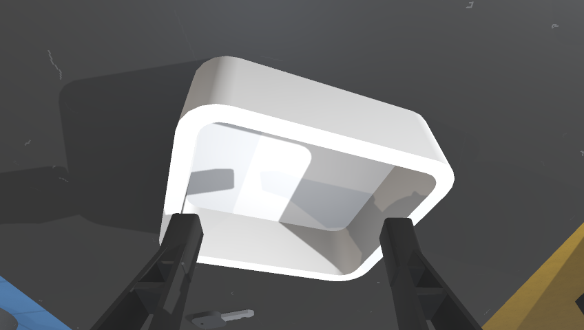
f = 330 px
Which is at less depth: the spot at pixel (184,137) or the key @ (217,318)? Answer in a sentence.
The spot at pixel (184,137) is closest.

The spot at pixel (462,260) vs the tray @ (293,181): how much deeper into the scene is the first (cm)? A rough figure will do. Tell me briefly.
Approximately 6 centimetres.

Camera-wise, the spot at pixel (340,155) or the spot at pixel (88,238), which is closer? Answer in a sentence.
It looks like the spot at pixel (340,155) is nearer.

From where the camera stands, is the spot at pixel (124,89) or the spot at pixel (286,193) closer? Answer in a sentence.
The spot at pixel (124,89) is closest.

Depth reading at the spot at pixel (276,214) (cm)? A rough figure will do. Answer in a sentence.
It's roughly 17 centimetres from the lens.

